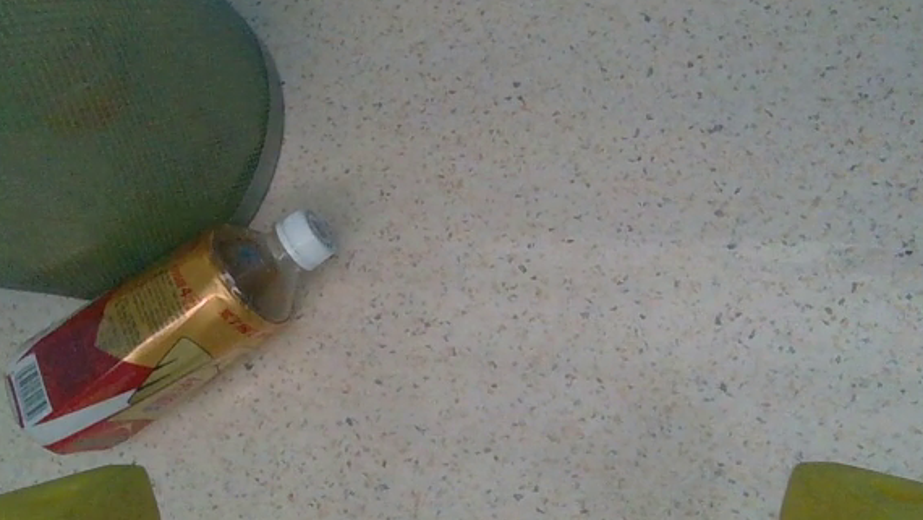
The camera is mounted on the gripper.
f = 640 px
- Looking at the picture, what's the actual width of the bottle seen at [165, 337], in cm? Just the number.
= 7
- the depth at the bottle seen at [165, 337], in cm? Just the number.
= 31
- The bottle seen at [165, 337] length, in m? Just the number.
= 0.18
